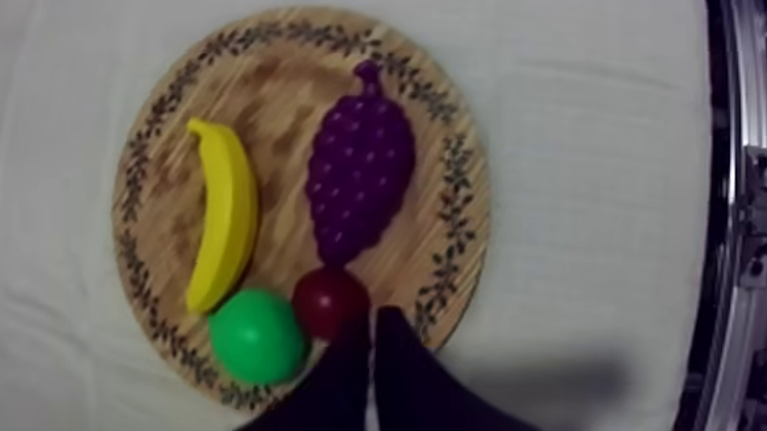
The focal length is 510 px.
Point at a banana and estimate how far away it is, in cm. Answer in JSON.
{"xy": [222, 210], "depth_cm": 37.1}
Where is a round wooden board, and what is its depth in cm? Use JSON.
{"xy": [153, 165], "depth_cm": 42.7}
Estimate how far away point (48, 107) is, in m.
0.488
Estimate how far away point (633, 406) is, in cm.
31.0
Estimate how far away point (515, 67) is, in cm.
35.0
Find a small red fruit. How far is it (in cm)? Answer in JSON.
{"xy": [331, 301], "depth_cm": 33.3}
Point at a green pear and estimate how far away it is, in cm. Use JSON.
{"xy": [256, 338], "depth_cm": 33.2}
